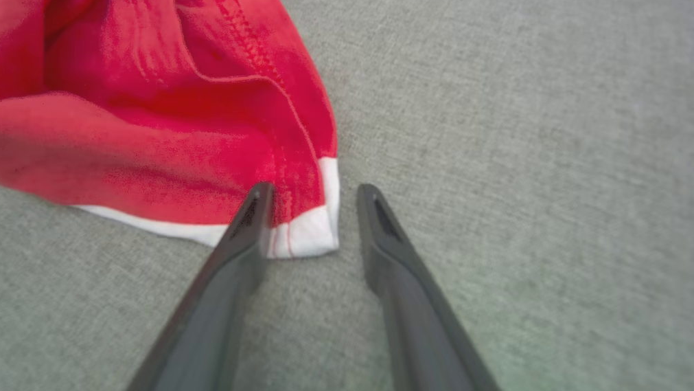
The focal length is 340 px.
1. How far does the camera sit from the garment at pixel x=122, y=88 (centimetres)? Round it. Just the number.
10
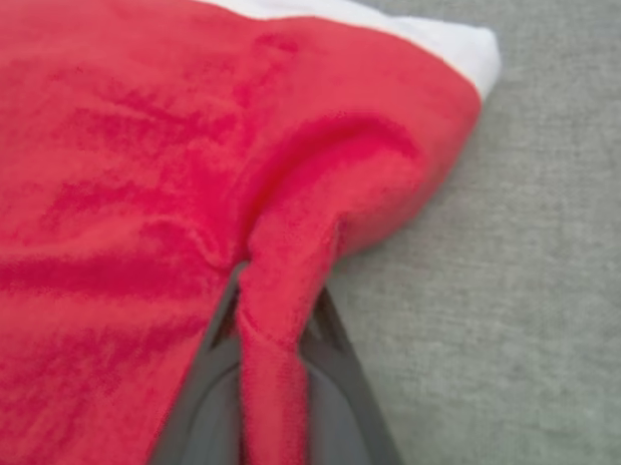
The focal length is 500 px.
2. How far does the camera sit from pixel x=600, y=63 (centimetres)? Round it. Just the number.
14
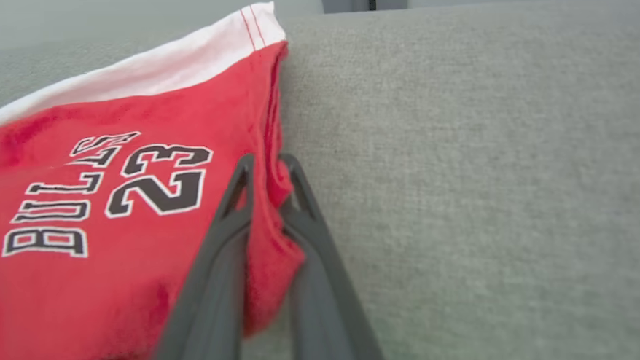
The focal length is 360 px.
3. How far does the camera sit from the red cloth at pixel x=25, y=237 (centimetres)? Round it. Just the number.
11
